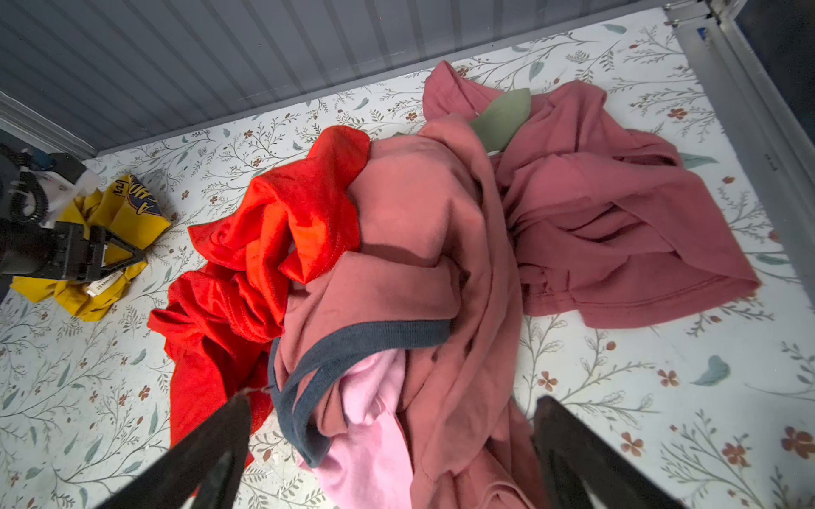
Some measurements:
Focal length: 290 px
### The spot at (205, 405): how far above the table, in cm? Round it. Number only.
9

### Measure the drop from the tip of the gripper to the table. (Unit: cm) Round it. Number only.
18

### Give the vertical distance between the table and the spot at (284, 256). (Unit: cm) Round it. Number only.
13

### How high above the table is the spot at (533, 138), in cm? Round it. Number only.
5

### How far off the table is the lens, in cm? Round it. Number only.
29

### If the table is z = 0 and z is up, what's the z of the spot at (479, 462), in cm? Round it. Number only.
4

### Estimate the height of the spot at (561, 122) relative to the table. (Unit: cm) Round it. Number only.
5

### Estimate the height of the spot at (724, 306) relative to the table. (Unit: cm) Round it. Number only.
0

